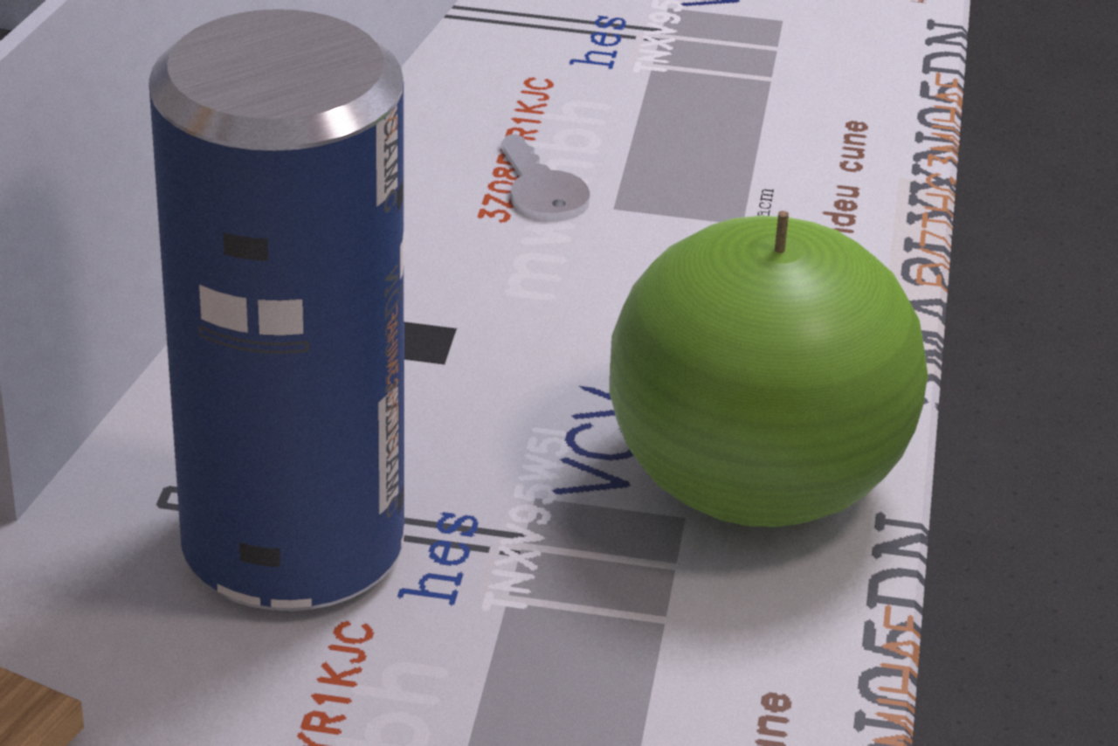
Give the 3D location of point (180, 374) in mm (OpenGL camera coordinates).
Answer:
(-83, 0, -569)

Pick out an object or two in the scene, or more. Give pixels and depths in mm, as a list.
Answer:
- can [284, 303]: 544 mm

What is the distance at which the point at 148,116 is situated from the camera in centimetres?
64.0

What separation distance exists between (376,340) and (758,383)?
0.291 ft

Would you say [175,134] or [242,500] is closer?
[175,134]

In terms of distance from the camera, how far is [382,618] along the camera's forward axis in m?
0.60

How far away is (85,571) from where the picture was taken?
2.003 feet

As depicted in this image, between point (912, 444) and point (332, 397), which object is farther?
point (912, 444)

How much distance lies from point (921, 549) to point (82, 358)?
0.21m

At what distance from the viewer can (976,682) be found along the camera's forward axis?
4.825 feet

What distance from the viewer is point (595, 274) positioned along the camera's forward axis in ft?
2.35

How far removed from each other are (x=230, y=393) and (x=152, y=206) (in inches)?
4.31

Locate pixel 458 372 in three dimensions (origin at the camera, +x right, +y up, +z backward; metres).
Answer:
(-0.026, 0.000, -0.678)

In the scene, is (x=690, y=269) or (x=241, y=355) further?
(x=690, y=269)

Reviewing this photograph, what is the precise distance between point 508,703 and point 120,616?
0.09 meters

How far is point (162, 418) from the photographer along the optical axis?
65.8cm

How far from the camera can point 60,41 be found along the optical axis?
587 mm

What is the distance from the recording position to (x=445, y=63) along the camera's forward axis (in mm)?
805
